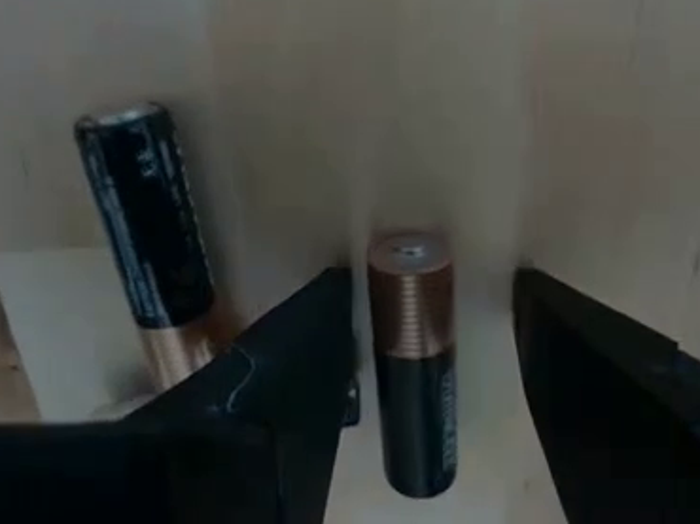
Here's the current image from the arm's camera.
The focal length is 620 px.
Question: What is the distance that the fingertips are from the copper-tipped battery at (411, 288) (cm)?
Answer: The copper-tipped battery at (411, 288) is located 1.6 cm from the end effector's fingertips.

